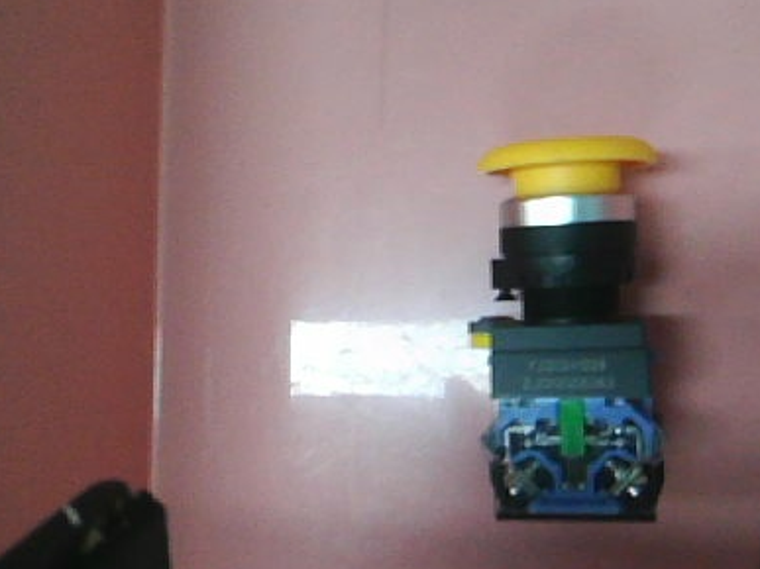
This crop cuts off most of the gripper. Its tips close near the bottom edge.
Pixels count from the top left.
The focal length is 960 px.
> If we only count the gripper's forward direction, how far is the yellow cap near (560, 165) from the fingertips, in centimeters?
9.6 cm more.
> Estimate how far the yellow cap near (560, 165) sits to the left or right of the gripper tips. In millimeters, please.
21 mm right.
